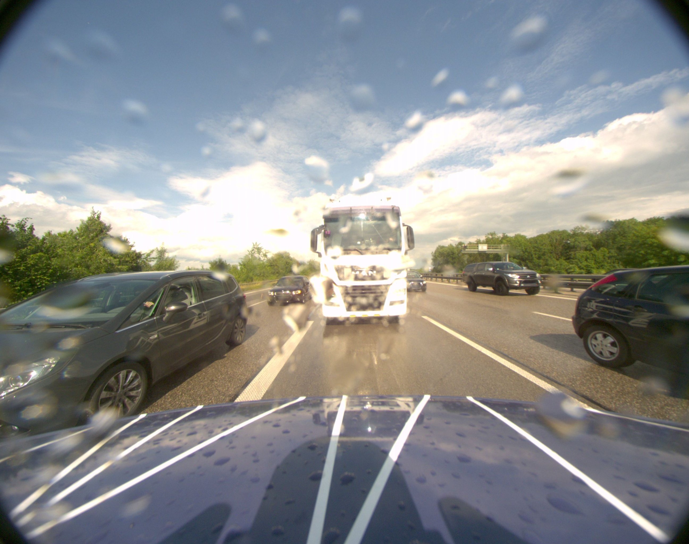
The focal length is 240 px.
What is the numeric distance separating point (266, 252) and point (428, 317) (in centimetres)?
4937

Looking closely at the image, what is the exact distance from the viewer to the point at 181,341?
3.43 metres

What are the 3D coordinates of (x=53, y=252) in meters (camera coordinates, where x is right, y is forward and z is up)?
(-19.12, 15.80, 1.44)

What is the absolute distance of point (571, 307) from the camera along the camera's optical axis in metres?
4.05

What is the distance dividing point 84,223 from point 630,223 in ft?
407

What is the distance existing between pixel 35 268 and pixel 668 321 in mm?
19165

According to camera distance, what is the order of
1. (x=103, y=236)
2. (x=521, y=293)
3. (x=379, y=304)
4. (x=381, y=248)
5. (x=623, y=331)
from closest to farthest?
(x=623, y=331) → (x=379, y=304) → (x=381, y=248) → (x=521, y=293) → (x=103, y=236)

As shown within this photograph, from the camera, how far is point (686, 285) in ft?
9.16

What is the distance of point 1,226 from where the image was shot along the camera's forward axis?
34.3 ft

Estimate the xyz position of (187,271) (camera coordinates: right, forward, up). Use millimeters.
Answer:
(-14188, 21690, 263)

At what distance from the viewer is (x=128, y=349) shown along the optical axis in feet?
8.77

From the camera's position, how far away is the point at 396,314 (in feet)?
22.0

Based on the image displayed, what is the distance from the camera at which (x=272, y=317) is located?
367 inches

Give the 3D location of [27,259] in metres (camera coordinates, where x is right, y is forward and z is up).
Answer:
(-13.90, 10.56, 0.69)

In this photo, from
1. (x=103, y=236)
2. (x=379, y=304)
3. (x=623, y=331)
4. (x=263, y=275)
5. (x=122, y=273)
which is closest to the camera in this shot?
(x=623, y=331)

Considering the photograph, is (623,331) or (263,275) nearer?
(623,331)

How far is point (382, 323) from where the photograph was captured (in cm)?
746

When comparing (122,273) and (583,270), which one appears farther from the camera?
(583,270)

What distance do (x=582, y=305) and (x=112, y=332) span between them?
253 inches

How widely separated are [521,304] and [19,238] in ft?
72.8

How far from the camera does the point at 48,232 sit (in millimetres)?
19139

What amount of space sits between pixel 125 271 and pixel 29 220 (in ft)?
16.9

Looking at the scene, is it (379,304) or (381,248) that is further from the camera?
(381,248)
